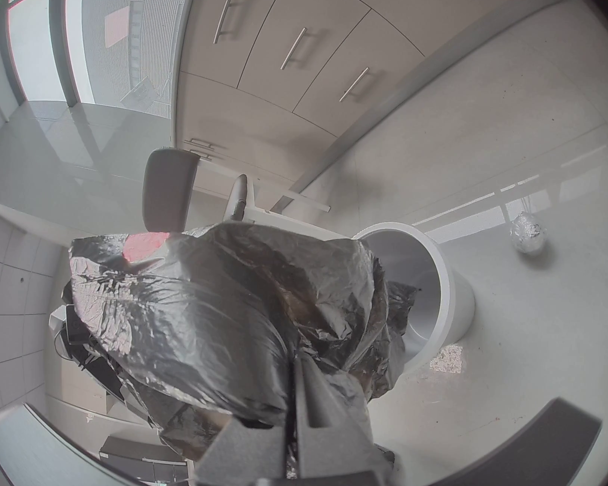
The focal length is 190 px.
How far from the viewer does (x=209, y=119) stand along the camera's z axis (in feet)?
2.222

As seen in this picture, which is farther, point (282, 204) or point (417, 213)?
point (282, 204)

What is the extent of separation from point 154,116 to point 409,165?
1.717 m

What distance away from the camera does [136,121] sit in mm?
981

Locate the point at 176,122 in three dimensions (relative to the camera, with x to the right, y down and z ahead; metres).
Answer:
(-0.552, -0.546, 0.668)

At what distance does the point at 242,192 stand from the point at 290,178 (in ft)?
2.080

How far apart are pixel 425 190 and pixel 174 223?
2.981ft

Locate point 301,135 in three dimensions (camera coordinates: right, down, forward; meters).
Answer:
(-0.004, -0.459, 0.766)

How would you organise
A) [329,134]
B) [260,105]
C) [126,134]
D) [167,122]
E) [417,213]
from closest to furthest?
1. [417,213]
2. [260,105]
3. [329,134]
4. [126,134]
5. [167,122]

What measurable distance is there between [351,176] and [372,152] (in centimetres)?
13.5

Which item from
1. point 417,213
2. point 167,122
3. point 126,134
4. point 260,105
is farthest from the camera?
point 167,122

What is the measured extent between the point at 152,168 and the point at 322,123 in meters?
0.680

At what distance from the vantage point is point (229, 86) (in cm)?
54.5

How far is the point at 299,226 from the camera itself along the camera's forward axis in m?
0.484

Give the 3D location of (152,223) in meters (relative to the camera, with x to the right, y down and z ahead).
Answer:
(-0.632, -0.089, 0.671)

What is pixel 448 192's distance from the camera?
0.431 metres

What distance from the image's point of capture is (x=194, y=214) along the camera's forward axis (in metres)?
1.160

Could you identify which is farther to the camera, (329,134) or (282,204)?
(282,204)

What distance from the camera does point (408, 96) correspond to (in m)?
0.587

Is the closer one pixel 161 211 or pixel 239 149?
pixel 161 211

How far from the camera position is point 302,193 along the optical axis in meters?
1.229

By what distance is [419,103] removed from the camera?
1.802ft

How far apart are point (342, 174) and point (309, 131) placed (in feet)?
0.823
